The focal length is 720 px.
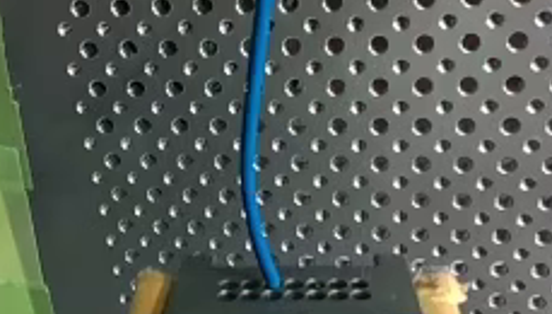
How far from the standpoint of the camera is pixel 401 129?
345mm

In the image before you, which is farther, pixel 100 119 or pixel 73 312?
pixel 73 312

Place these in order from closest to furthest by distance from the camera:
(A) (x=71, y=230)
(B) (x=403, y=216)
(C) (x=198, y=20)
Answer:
(C) (x=198, y=20) → (B) (x=403, y=216) → (A) (x=71, y=230)

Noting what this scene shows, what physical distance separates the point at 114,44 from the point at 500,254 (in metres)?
0.217

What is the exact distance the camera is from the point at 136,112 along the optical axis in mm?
365

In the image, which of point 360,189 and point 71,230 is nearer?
point 360,189

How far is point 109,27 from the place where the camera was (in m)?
0.349

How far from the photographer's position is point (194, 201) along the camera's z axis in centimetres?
38.4

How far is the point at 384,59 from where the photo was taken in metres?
0.331

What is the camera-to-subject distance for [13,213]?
1.324ft

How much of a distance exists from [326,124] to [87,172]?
0.132 meters

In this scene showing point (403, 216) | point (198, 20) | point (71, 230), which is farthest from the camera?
point (71, 230)

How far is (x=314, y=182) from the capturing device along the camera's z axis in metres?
0.367

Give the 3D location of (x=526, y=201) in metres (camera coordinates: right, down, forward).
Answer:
(0.122, 0.022, 0.350)

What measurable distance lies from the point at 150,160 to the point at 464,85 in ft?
0.535

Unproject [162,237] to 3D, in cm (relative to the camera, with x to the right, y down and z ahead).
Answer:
(-6.2, 4.4, 39.8)

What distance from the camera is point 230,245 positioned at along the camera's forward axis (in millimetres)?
392

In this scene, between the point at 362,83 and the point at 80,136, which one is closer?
the point at 362,83

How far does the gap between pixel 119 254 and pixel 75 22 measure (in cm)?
13.4

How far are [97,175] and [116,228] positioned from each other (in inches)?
1.27

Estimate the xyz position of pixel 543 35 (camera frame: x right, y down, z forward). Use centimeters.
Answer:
(11.3, -5.1, 31.0)

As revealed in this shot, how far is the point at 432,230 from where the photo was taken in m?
0.367

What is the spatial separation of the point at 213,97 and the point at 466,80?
119mm
